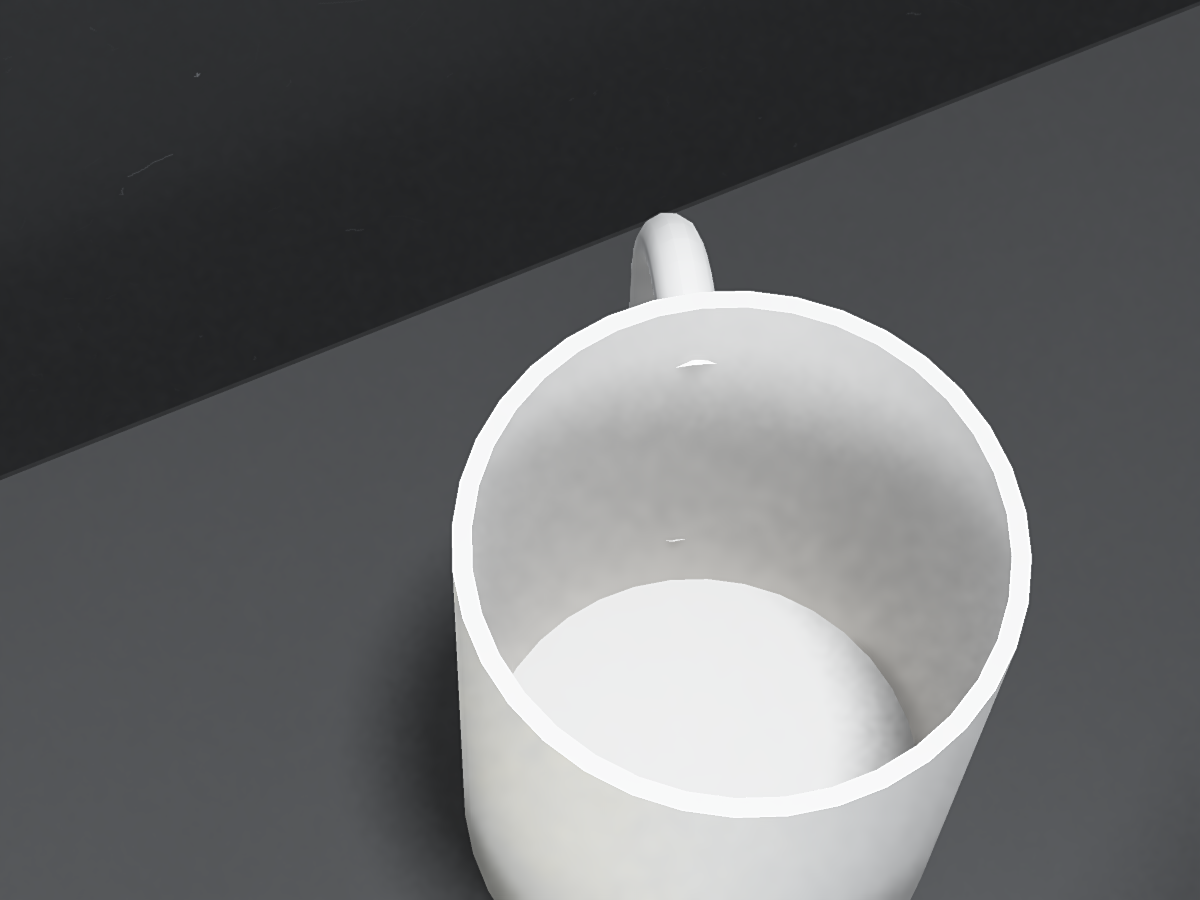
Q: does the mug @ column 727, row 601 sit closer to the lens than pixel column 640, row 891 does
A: no
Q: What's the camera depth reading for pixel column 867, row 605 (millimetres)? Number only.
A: 503
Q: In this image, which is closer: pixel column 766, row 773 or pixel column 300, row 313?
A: pixel column 766, row 773
